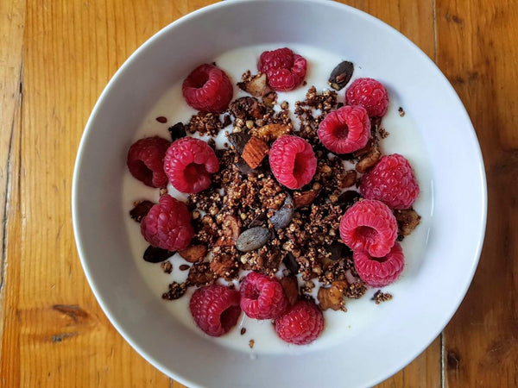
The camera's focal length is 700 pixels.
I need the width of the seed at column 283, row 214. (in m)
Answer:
0.006 m
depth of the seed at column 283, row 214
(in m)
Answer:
0.263 m
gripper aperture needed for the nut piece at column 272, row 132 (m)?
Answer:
0.006 m
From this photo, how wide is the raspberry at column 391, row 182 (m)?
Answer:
0.021 m
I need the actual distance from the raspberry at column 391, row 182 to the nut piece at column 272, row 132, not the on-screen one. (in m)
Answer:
0.048 m
